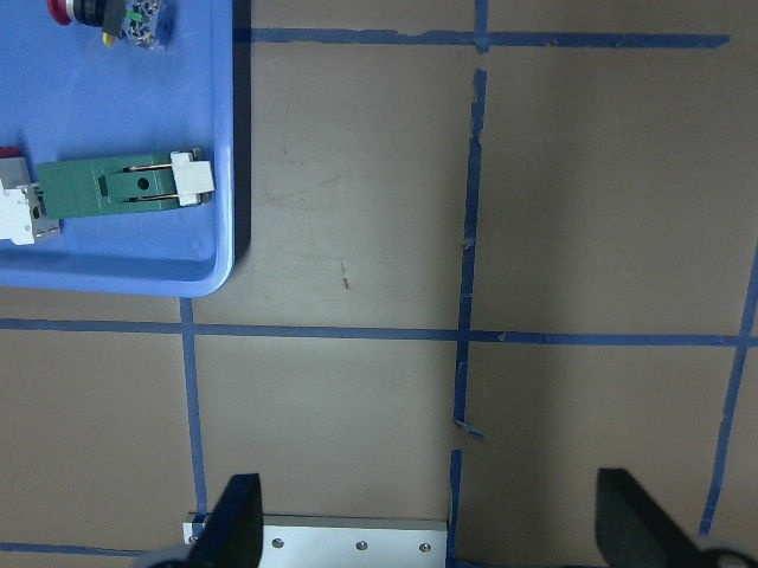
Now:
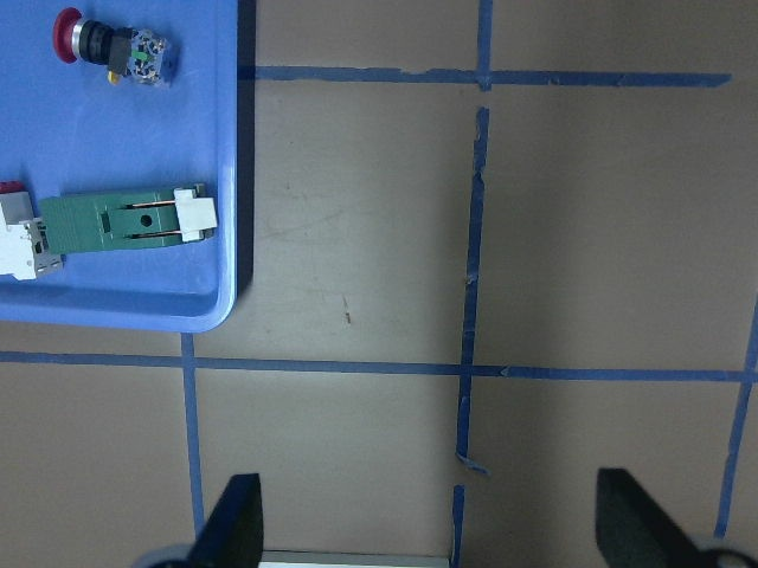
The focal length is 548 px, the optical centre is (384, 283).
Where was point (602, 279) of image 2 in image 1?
[599, 244]
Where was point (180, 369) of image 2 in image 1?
[179, 336]
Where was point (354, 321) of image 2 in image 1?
[352, 287]
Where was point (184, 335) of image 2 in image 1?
[182, 300]
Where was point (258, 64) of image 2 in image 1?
[254, 26]
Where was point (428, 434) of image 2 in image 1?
[425, 400]
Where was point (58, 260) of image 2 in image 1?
[56, 226]
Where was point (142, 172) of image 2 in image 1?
[139, 136]
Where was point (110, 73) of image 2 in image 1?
[105, 35]
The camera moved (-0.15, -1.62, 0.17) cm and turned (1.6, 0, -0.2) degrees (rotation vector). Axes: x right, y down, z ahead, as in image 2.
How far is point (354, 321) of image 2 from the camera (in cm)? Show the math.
Same point in image 1: (352, 287)
Lens distortion: small
With the camera's turn undone = (352, 287) rotated by (-1.6, 0, 0.2) degrees = (352, 302)
Parallax in y = 302 - 321 = -19 px
Pixels from centre = 302 - 283 = 19 px
Depth = (focal length × move down - pixels from centre × move ahead) / parallax = (548 × (-1.62) - 19 × 0.17) / (-19) = (-887.76 - 3.23) / (-19) = -890.99 / (-19) = 46.9 cm
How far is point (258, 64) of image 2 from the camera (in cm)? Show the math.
Same point in image 1: (254, 26)
Lens distortion: small
With the camera's turn undone = (254, 26) rotated by (-1.6, 0, 0.2) degrees = (256, 44)
Parallax in y = 44 - 64 = -20 px
Pixels from centre = 44 - 283 = -239 px
Depth = (focal length × move down - pixels from centre × move ahead) / parallax = (548 × (-1.62) - (-239) × 0.17) / (-20) = (-887.76 - (-40.63)) / (-20) = -847.13 / (-20) = 42.4 cm
